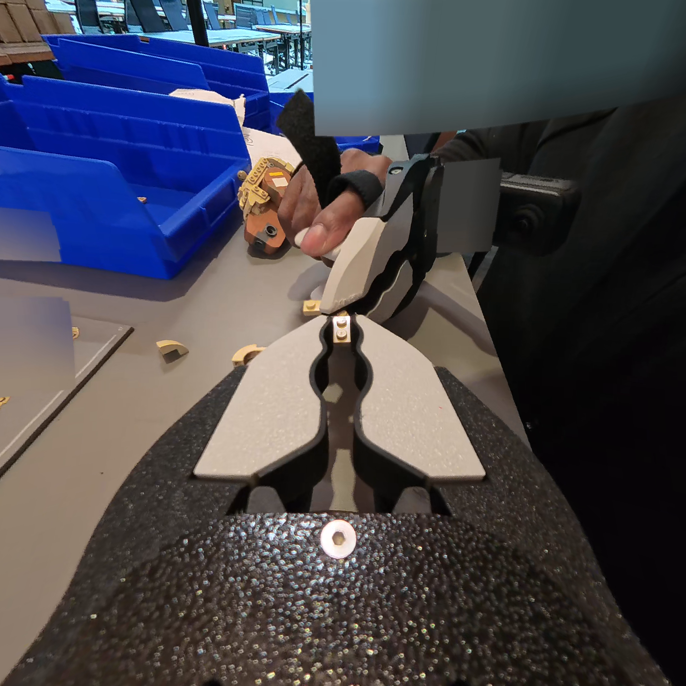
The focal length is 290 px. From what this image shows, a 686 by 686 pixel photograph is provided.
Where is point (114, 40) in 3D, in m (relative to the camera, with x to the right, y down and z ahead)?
(-0.437, -0.579, 0.550)

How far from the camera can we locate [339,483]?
0.545 ft

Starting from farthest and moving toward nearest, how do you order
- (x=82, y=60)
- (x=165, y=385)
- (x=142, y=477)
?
(x=82, y=60), (x=165, y=385), (x=142, y=477)

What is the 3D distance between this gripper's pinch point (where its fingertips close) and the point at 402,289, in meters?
0.071

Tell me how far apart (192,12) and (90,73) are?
897mm

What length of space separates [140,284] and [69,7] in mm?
7141

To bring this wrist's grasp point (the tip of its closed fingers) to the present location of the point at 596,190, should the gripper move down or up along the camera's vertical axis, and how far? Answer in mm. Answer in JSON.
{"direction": "up", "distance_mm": 93}

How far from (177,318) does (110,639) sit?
0.236 meters

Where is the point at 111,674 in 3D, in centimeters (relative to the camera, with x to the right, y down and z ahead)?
(-2.9, 4.2, 3.6)

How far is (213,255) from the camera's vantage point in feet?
1.002

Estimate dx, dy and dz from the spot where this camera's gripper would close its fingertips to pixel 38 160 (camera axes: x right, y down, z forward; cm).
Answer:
(-20.0, -10.9, 4.7)

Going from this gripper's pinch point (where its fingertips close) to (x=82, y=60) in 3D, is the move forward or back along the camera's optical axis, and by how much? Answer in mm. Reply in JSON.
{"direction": "forward", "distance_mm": 323}

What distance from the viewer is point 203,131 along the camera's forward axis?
0.342 metres

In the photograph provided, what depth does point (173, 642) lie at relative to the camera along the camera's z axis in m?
0.039

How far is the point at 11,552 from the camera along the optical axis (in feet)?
0.436

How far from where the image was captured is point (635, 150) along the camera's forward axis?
0.179m

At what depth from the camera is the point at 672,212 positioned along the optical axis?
0.492 feet

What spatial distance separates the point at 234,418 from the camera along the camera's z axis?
7.6 cm

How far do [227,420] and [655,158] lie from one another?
0.861 feet

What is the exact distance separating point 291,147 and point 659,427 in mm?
518

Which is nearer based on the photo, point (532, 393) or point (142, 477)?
point (142, 477)

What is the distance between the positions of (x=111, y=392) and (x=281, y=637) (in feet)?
0.689

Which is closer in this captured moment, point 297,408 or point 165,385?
point 297,408

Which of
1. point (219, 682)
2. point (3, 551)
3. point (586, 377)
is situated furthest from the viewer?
point (586, 377)

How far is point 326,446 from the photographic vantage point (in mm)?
78

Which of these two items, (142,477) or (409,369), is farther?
(409,369)

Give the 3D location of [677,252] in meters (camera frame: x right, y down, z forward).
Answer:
(0.168, -0.045, 0.145)
